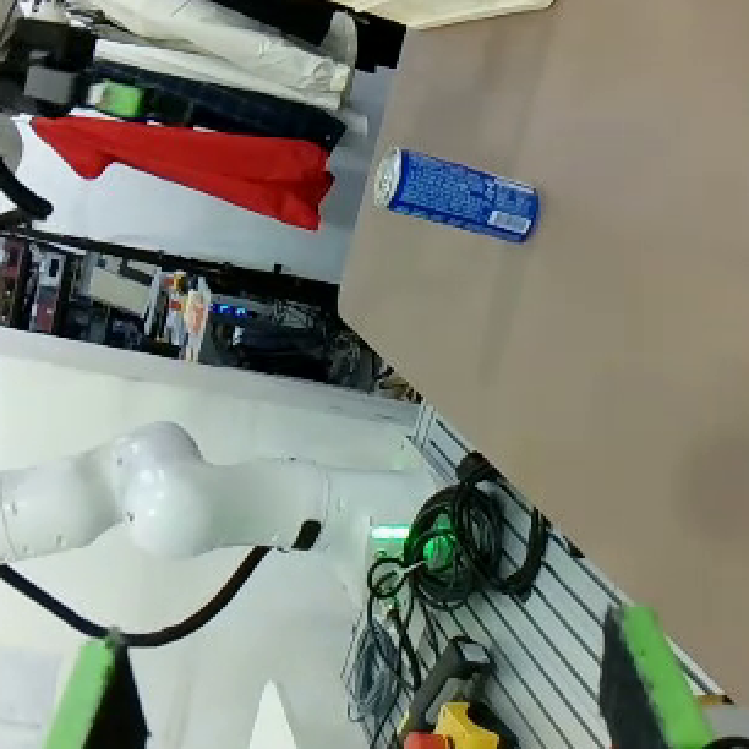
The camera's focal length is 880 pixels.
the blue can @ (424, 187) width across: 5cm
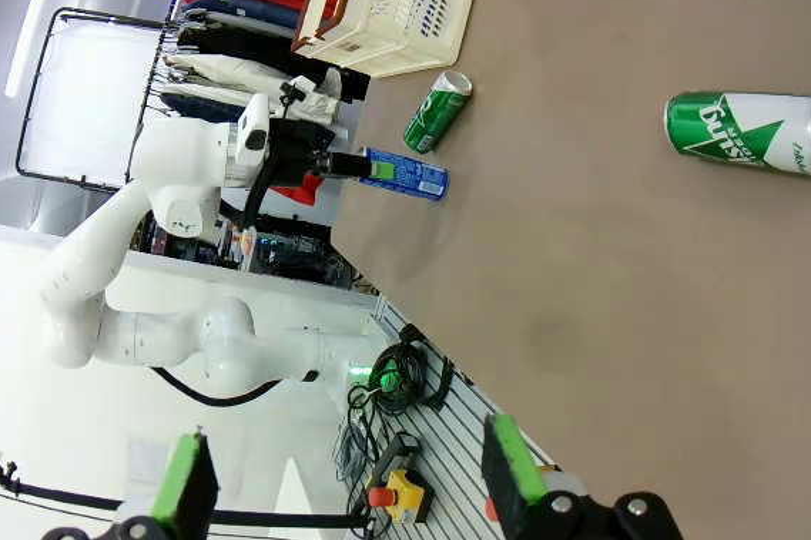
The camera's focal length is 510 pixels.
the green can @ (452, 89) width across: 5cm
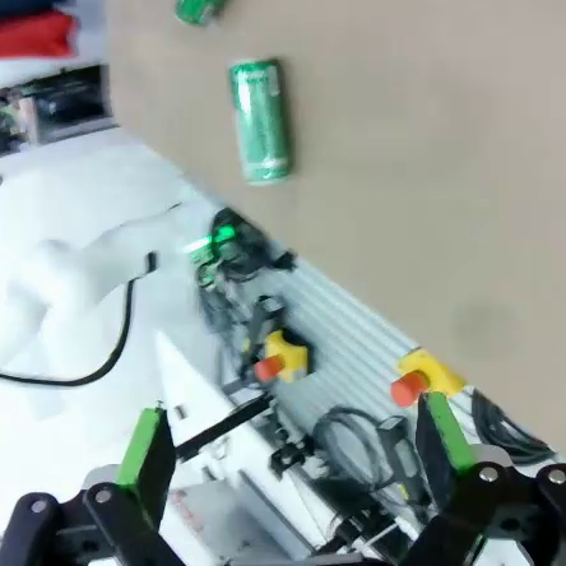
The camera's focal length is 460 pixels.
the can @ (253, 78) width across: 5cm
